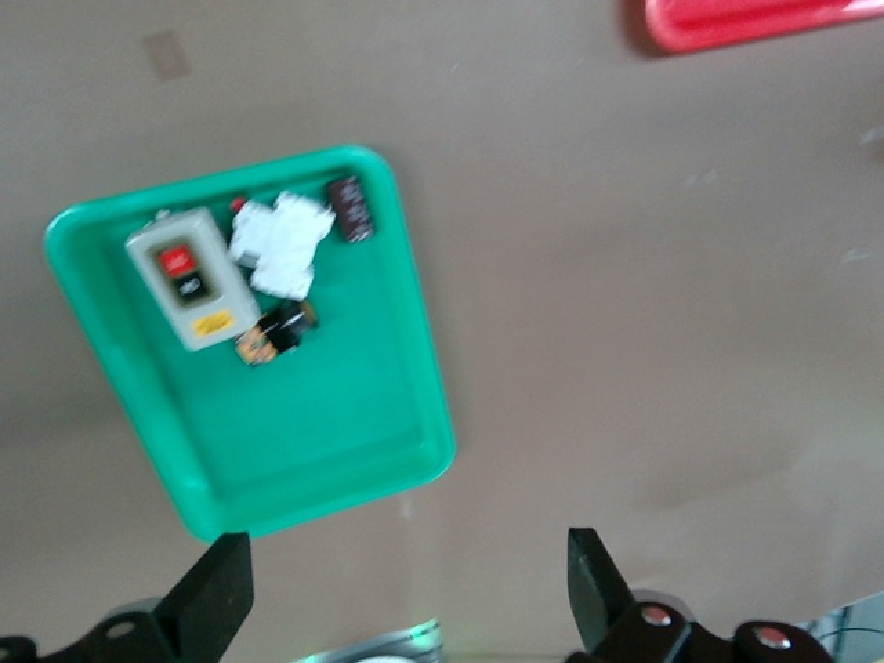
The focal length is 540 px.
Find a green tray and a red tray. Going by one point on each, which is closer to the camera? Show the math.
Green tray: at (263, 449), depth ≈ 51.9 cm
Red tray: at (680, 24), depth ≈ 45.8 cm
Comparison: 45.8 < 51.9
Answer: red tray
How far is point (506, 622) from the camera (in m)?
0.69
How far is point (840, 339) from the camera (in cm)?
65.2
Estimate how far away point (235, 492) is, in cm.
52.8
